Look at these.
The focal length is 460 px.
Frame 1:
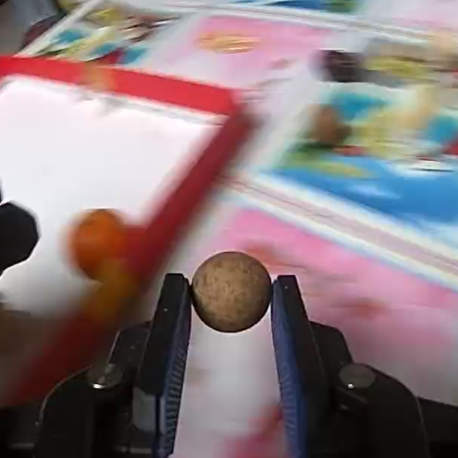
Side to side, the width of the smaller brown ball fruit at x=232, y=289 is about 2.1 centimeters.
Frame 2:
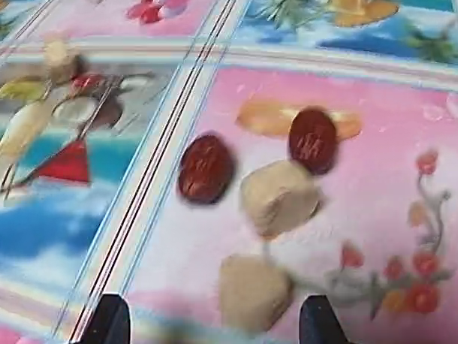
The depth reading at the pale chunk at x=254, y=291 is 14.6 centimeters.
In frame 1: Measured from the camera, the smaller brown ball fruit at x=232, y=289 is 11.4 centimeters away.
